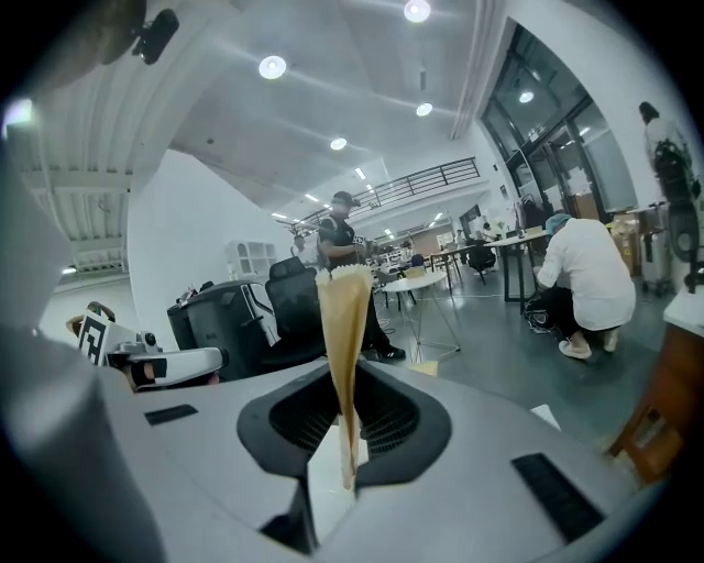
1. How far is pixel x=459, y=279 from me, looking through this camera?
It's 337.2 cm away.
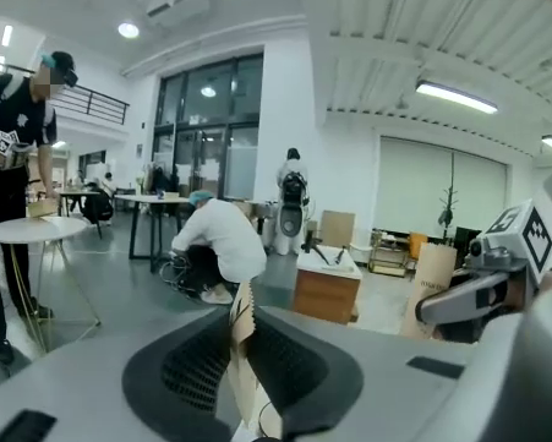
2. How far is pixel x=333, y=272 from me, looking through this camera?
It's 113.7 cm away.
